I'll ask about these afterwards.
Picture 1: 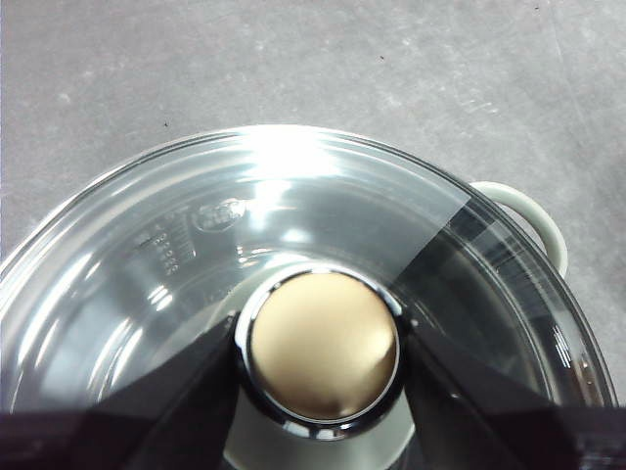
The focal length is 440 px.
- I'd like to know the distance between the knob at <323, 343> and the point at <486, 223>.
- About 5.1 inches
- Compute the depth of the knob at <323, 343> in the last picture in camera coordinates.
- About 4.3 inches
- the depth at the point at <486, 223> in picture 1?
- About 8.2 inches
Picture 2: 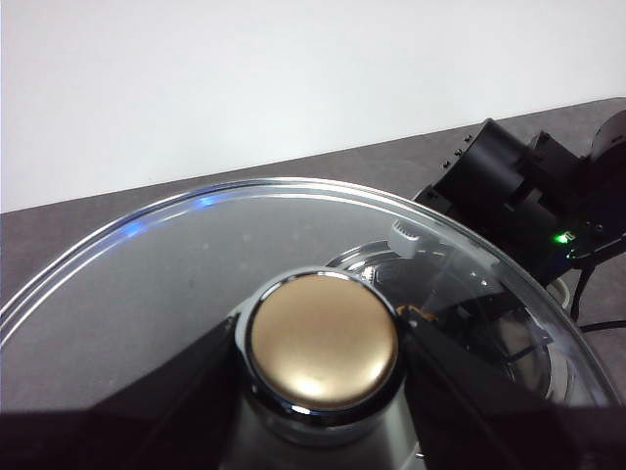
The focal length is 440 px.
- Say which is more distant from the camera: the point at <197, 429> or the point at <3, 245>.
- The point at <3, 245>
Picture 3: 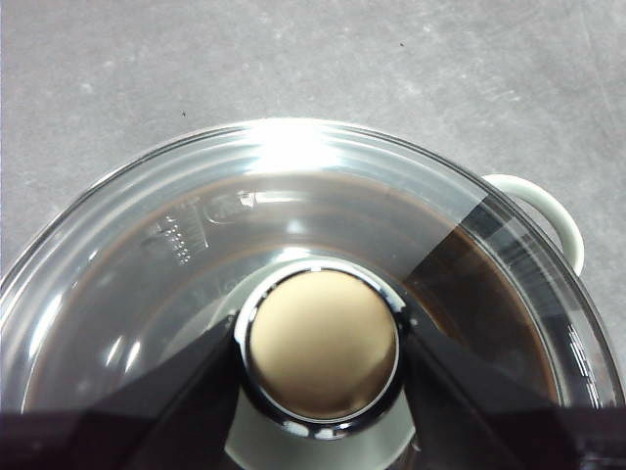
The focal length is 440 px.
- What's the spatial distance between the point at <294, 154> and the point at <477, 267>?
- About 4.1 inches
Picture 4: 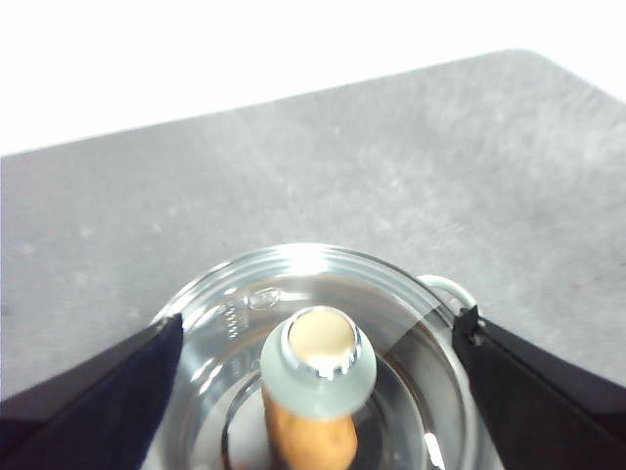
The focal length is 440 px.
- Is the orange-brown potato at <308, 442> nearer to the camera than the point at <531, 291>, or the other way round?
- The orange-brown potato at <308, 442>
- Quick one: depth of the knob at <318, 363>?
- About 9.3 inches
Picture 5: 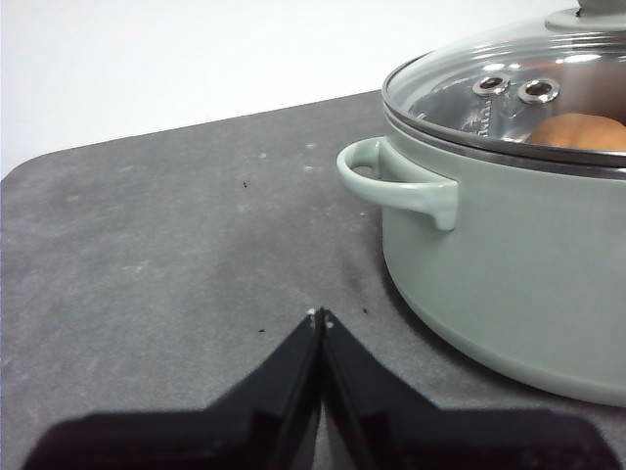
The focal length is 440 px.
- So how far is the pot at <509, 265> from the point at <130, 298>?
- About 11.3 inches
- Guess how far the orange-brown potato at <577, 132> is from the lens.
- About 10.1 inches
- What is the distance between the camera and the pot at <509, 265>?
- About 7.6 inches
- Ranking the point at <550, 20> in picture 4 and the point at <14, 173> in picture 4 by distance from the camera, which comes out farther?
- The point at <550, 20> in picture 4
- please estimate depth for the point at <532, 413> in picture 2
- About 2.5 inches
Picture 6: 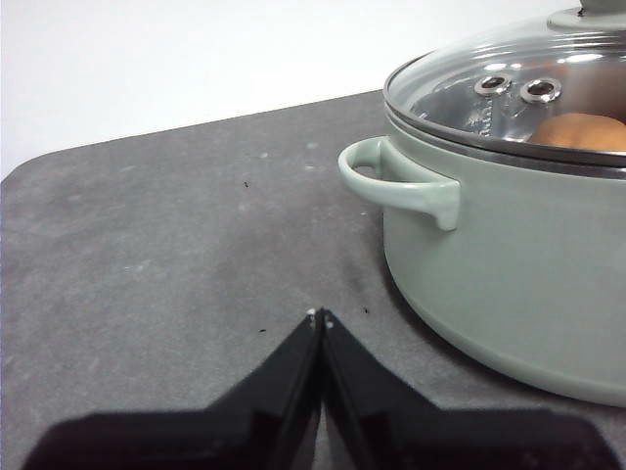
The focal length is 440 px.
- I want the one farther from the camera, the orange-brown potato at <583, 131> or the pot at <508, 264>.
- The orange-brown potato
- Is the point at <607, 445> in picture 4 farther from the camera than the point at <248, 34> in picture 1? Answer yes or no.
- No
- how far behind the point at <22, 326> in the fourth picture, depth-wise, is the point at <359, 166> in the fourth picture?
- About 8.5 inches
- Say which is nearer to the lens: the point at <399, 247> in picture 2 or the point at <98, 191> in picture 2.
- The point at <399, 247> in picture 2
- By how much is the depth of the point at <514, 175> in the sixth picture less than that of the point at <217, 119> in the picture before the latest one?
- 22.3 inches
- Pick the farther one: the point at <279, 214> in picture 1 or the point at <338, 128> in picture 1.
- The point at <338, 128> in picture 1
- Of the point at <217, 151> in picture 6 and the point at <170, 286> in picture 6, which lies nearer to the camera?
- The point at <170, 286> in picture 6
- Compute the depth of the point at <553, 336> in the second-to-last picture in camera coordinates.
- About 7.7 inches
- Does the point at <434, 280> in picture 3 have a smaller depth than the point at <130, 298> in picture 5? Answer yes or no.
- Yes
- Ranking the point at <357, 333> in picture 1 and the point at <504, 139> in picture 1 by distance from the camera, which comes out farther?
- The point at <504, 139> in picture 1
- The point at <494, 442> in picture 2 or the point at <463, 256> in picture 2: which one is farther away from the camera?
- The point at <463, 256> in picture 2
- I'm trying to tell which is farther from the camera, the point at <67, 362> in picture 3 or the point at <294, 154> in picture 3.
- The point at <294, 154> in picture 3
